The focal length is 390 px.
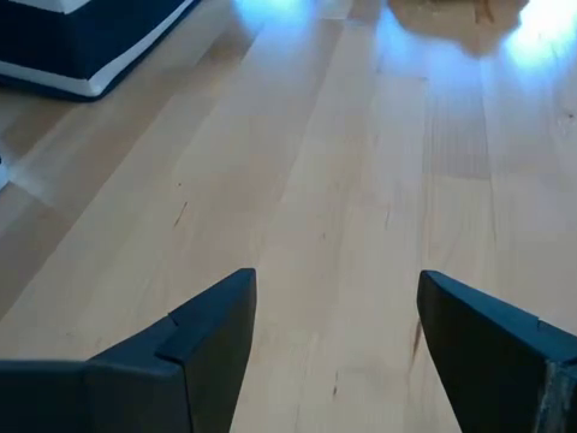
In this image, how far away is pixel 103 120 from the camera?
14.00 inches

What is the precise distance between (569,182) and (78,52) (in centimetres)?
40.3

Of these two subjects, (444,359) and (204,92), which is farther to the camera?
(204,92)

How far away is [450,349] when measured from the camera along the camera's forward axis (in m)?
0.09

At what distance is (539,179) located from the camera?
0.27m

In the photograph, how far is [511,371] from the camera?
0.210 feet

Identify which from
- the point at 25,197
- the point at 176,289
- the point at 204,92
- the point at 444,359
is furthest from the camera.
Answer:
the point at 204,92

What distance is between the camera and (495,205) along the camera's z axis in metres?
0.26

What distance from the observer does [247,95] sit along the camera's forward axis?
366mm

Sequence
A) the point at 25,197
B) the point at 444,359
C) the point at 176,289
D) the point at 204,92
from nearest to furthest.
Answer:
the point at 444,359, the point at 176,289, the point at 25,197, the point at 204,92

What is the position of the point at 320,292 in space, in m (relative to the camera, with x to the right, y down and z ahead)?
(0.019, 0.045, 0.228)

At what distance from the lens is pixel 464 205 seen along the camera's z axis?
0.863 feet

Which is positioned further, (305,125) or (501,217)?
(305,125)

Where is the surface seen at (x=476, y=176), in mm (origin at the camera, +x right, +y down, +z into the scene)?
(136, -29, 280)

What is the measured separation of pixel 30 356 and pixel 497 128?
35.9 cm

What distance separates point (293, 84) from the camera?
1.221 ft

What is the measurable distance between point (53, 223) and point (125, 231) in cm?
5.7

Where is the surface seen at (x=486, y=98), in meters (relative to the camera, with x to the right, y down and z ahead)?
(0.173, -0.104, 0.338)

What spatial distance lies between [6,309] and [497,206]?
1.049 ft

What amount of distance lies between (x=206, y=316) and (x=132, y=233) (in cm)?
21.1

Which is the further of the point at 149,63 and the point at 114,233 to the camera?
the point at 149,63

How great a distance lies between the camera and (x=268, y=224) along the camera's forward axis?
26.4 centimetres

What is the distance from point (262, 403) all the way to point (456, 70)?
340mm
